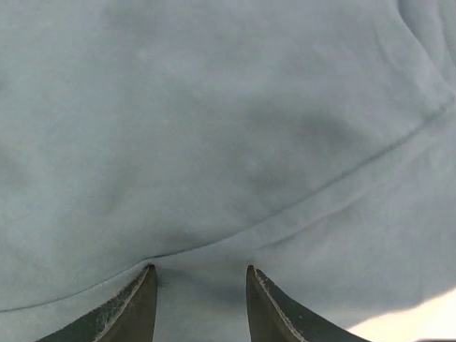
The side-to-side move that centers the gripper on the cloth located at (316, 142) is 0.049 m to the right.
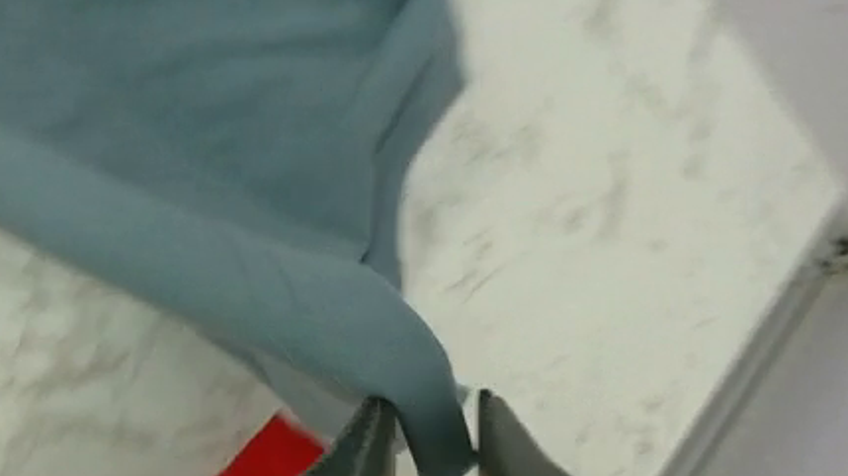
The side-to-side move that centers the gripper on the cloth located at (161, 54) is 0.155 m to the left.
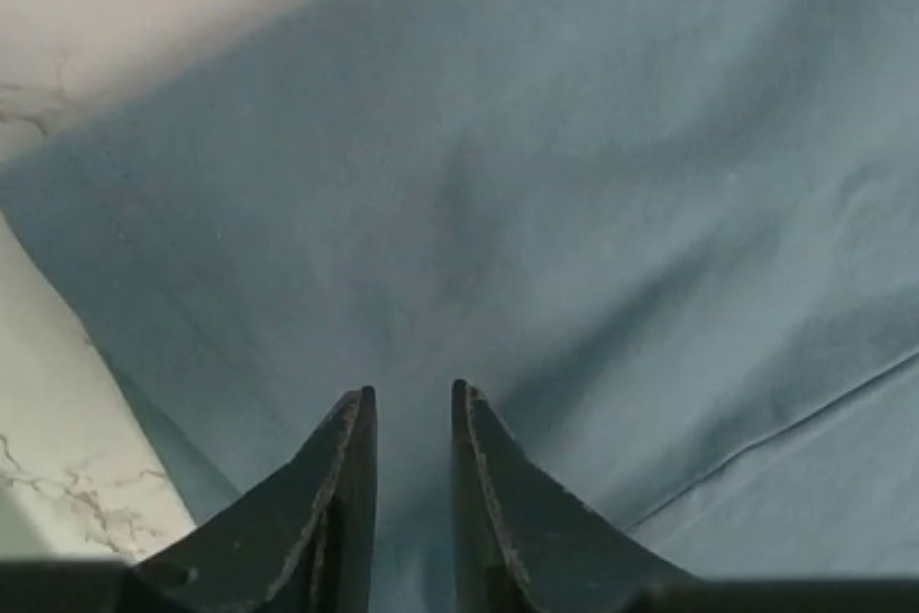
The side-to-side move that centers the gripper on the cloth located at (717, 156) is 0.072 m to the right.
